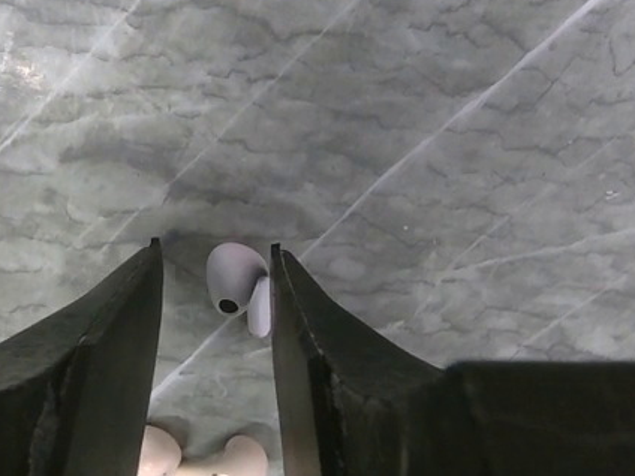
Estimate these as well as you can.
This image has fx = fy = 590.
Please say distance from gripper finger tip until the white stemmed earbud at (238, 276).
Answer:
1.0cm
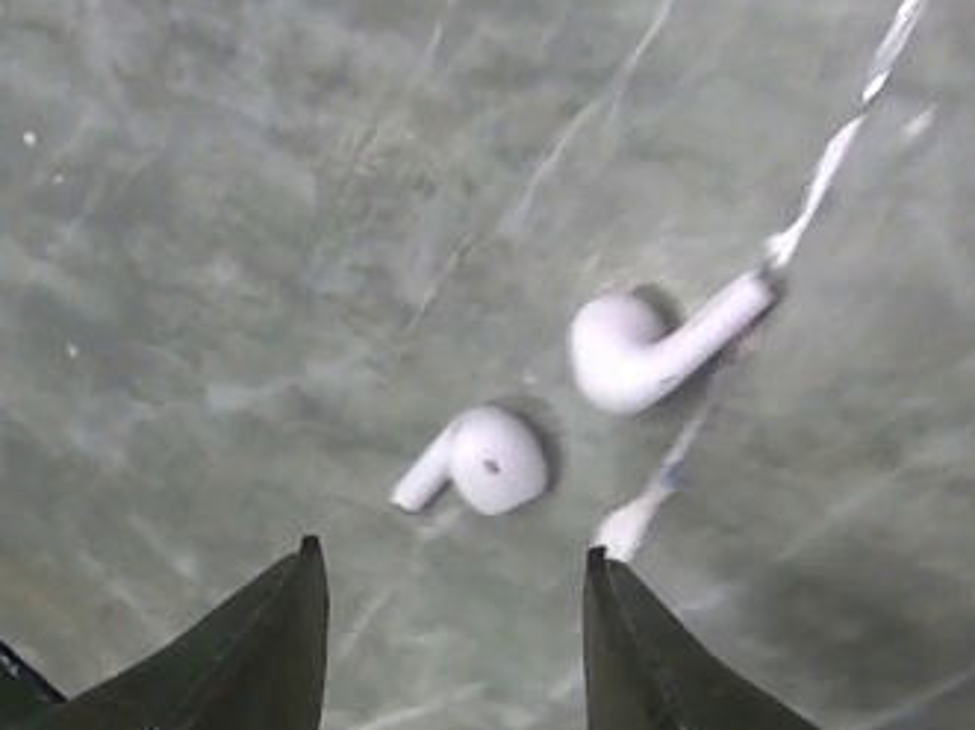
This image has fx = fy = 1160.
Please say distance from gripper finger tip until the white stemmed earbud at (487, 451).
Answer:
4.5cm
